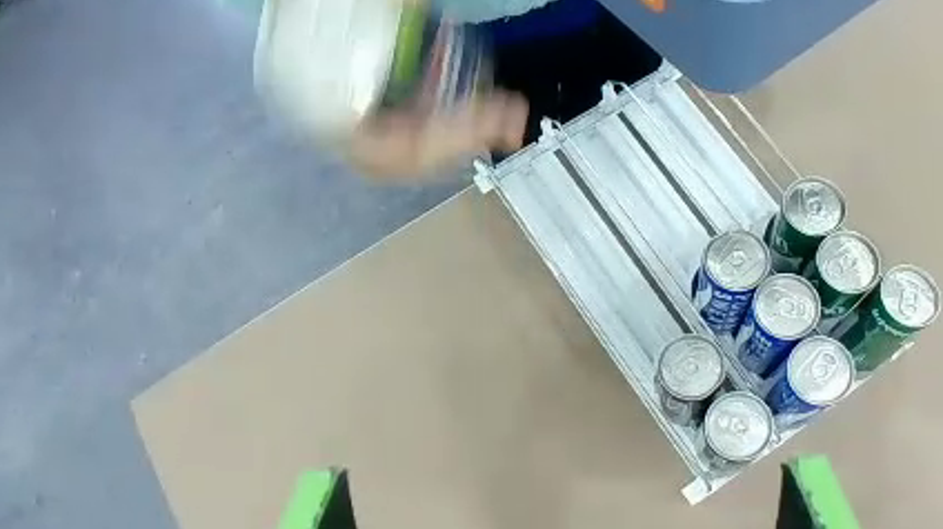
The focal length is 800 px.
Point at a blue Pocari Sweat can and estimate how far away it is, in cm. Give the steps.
Position in the image: (735, 267)
Endpoints: (701, 266), (752, 293)
Span in pixels = √((752 − 701)² + (293 − 266)²) = 58 px
Actual span ≈ 4.4 cm
Distance = focal length × actual span / span in pixels = 800 × 4.4 / 58 = 60.7 cm
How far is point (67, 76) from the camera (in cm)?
205.2
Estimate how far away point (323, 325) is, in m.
0.76
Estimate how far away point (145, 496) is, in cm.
156.4
